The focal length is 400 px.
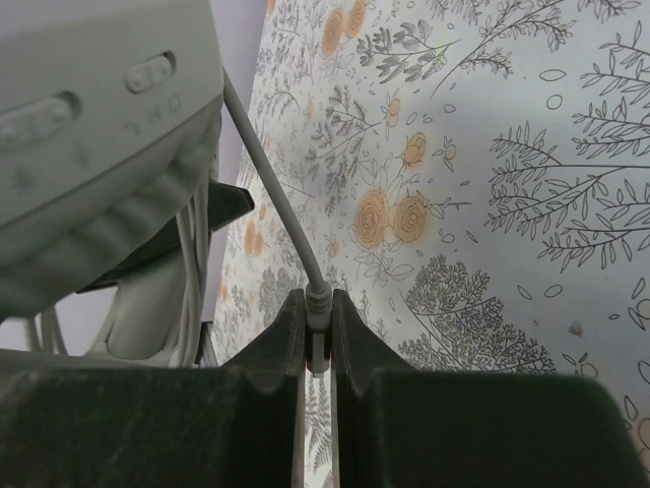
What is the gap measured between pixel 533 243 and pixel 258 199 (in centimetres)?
37.6

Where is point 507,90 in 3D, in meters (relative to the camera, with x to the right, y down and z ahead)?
(0.080, -0.069, 0.173)

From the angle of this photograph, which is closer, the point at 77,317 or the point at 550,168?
the point at 550,168

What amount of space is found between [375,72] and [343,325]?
22.1 centimetres

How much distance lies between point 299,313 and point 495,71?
0.146 metres

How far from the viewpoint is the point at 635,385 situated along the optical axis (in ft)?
0.403

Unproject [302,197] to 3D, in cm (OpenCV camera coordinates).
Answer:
(-2.1, -4.7, 36.9)

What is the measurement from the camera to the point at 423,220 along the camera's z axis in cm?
21.7

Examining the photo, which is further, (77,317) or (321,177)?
(77,317)

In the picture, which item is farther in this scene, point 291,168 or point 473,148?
point 291,168

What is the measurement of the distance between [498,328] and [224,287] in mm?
502

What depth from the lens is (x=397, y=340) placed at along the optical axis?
229mm

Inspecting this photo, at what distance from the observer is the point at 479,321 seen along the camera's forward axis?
178 millimetres

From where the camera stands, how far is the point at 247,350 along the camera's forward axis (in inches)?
3.50

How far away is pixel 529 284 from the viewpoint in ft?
0.516

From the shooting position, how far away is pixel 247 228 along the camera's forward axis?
52.8 cm

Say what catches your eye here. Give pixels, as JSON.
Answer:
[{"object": "cord", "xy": [269, 174]}, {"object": "ear cup", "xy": [92, 122]}]

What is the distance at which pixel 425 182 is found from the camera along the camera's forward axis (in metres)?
0.218
